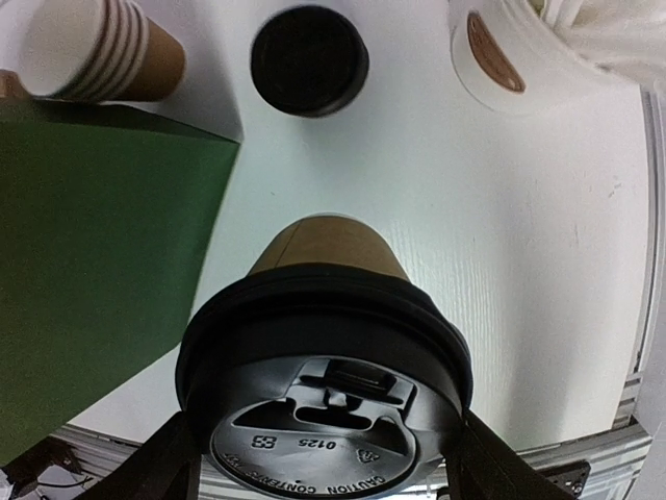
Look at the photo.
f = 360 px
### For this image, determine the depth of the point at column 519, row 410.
~31.4 cm

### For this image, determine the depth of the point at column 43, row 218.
~11.3 cm

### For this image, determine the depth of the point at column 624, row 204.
~25.3 cm

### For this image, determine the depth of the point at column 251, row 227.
~31.7 cm

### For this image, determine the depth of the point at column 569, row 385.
~29.9 cm

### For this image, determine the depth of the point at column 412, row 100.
~27.0 cm

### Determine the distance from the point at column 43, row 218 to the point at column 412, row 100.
~26.6 cm

